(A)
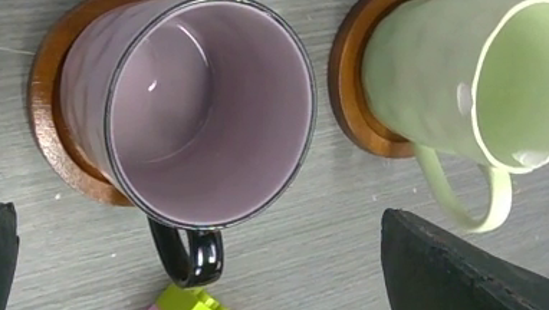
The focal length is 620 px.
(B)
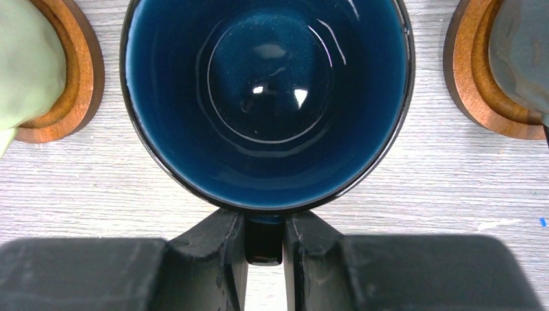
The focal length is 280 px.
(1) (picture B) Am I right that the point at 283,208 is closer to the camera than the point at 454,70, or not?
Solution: yes
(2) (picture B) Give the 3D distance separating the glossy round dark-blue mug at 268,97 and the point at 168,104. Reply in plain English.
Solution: Around 5.6cm, point to point.
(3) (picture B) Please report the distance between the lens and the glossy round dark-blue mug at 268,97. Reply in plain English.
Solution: 14.9cm from the camera.
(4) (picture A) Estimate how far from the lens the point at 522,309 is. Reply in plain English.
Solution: Looks like 8.8cm.
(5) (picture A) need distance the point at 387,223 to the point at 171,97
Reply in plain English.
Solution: About 18.6cm apart.
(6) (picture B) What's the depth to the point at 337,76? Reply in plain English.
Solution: Maybe 13.4cm.
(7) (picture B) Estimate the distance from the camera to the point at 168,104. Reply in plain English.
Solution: 11.1cm from the camera.
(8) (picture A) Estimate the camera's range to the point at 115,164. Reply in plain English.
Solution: 21.5cm, roughly.
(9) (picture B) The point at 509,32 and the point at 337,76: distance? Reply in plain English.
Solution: It's about 8.4cm.
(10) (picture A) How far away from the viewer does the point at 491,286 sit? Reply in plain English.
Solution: The point at 491,286 sits about 9.8cm away.
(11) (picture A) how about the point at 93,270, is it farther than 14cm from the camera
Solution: yes
